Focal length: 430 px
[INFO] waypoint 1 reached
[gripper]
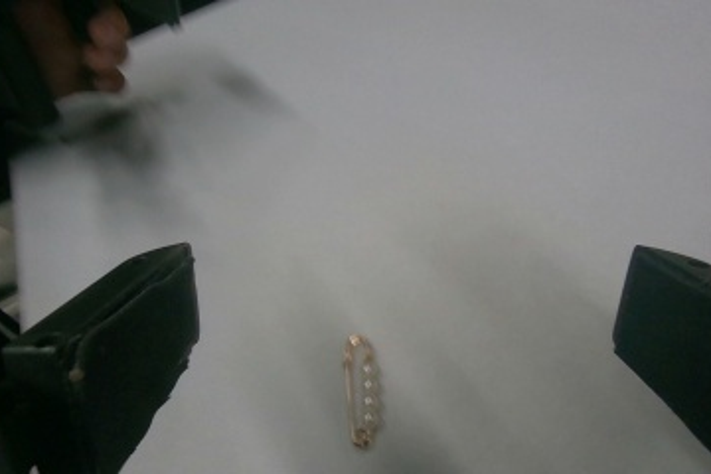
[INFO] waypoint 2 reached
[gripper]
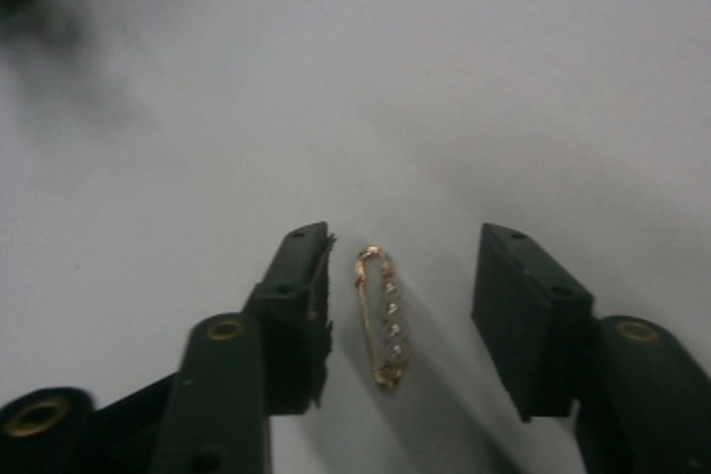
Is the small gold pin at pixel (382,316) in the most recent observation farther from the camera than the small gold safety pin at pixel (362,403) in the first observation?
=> No.
